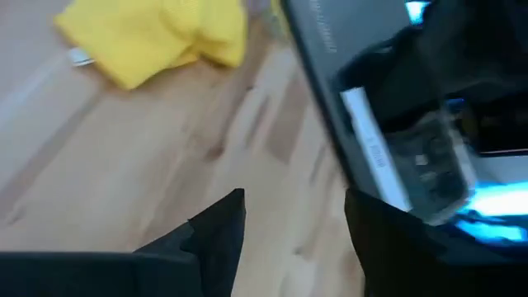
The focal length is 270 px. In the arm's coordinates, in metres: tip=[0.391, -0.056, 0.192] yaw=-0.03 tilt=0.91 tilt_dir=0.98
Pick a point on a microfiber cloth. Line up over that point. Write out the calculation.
Microfiber cloth: at (143, 36)
Going straight down, the gripper lands at: (165, 233)
Error right in the picture ~ -0.058 m
Error up in the picture ~ 0.173 m
Picture right, in the arm's axes = (cos(yaw), sin(yaw)) = (cos(-0.03), sin(-0.03)) = (1.000, -0.030)
Picture up, in the arm's axes = (-sin(yaw), cos(yaw)) = (0.030, 1.000)
Move = error right * picture right + error up * picture up = -0.058 * (1.000, -0.030) + 0.173 * (0.030, 1.000) = (-0.053, 0.175) m
Goal = tip + move = (0.391, -0.056) + (-0.053, 0.175) = (0.338, 0.119) m
Distance to move = sqrt((-0.053)**2 + 0.175**2) = 0.183 m
Lined up already (within 0.02 m)? 0.183 >= 0.02, so no
